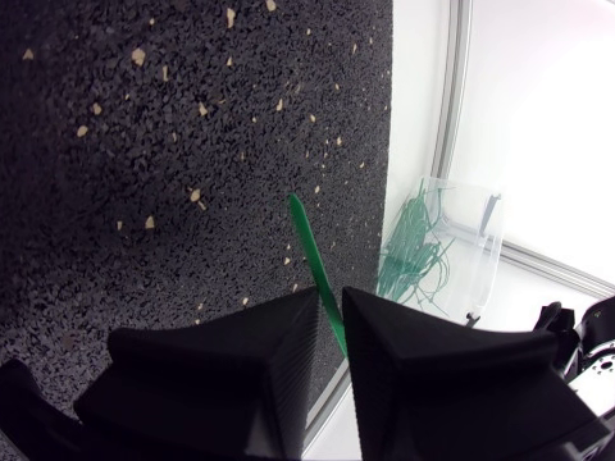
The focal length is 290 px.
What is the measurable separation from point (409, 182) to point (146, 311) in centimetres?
44.9

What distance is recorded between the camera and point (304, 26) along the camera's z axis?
115 millimetres

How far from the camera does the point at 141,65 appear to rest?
0.221ft

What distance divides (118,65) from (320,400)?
567mm

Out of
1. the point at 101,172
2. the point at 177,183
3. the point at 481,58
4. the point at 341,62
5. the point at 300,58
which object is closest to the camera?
the point at 101,172

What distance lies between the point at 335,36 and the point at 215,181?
106mm

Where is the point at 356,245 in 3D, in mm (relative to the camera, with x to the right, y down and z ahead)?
(50, 15, 296)

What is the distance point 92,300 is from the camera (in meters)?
0.08

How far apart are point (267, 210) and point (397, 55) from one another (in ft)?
0.69

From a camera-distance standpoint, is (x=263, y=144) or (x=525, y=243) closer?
(x=263, y=144)

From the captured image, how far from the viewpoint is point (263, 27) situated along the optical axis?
9.8 centimetres

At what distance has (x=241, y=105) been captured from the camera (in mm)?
109

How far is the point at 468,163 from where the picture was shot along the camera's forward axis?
0.61 metres

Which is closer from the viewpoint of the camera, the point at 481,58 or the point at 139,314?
the point at 139,314

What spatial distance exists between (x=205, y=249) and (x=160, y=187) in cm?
3.8

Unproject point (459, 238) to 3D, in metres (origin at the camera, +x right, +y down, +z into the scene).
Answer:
(0.231, 0.015, 0.403)

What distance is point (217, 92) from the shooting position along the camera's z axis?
97mm

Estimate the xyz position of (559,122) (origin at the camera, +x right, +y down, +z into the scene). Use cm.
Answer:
(51.2, -21.9, 39.8)

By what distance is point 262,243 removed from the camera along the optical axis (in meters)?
0.16

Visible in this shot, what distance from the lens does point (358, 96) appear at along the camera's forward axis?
0.609 feet

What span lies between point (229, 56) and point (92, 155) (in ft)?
0.20

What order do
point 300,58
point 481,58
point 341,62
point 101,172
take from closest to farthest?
point 101,172 → point 300,58 → point 341,62 → point 481,58
